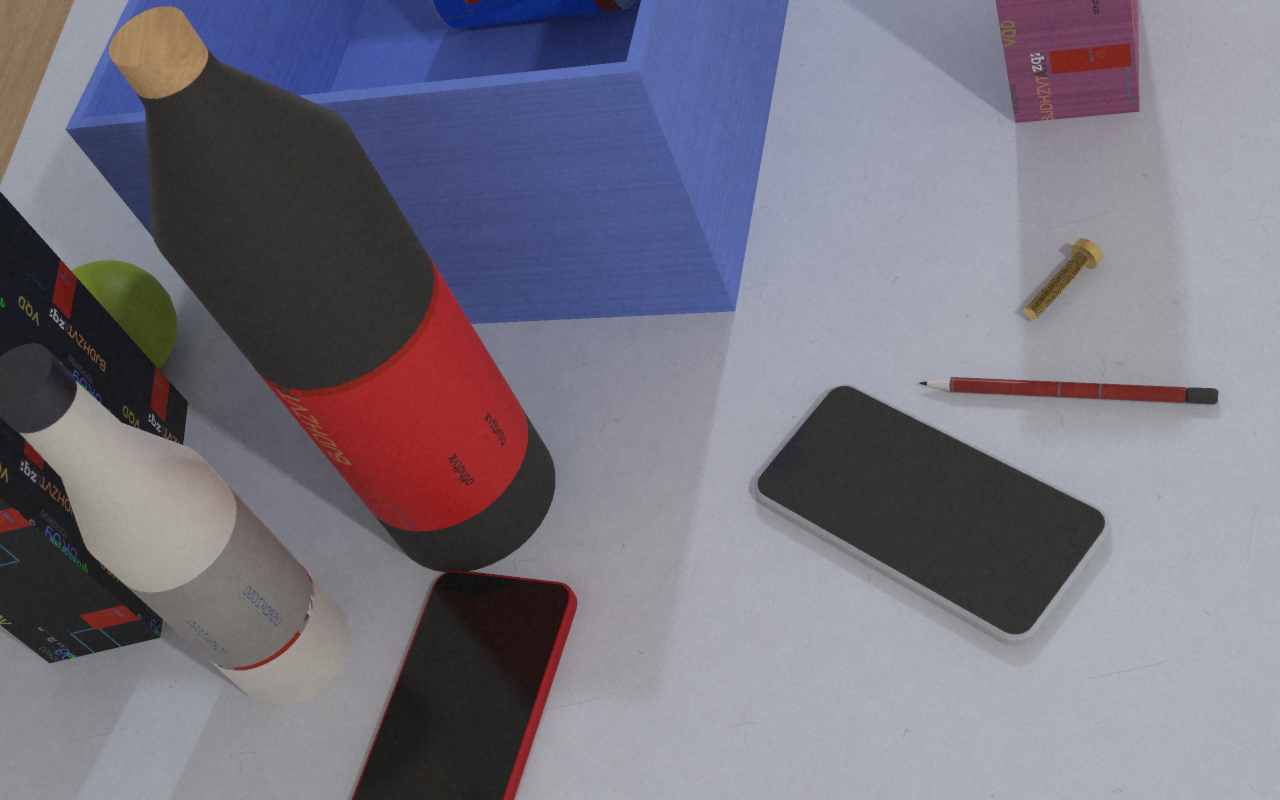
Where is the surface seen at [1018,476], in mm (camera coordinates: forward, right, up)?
(721, 167, -34)

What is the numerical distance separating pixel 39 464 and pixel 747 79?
0.41 metres

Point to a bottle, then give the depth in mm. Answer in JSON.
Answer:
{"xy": [333, 300], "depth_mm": 636}

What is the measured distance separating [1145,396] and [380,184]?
0.35 metres

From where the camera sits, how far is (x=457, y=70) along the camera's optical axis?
1.01 metres

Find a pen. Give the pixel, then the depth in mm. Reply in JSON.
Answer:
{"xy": [1077, 390], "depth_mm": 740}

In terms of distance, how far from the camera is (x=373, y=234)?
0.64 meters

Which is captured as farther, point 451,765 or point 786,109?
point 786,109

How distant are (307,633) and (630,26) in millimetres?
432

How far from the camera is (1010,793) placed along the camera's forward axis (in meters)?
0.65

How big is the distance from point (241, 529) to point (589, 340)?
22.7 cm

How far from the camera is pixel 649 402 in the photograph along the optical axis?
0.82 meters

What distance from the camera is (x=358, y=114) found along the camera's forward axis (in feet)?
2.49

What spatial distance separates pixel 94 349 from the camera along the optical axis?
827mm

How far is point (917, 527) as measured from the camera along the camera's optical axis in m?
0.72

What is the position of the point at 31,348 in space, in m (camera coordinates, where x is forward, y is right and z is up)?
(0.622, -0.232, 0.020)

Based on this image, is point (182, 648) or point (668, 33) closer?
point (668, 33)

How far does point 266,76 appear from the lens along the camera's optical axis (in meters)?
0.96

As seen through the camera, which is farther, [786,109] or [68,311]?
[786,109]
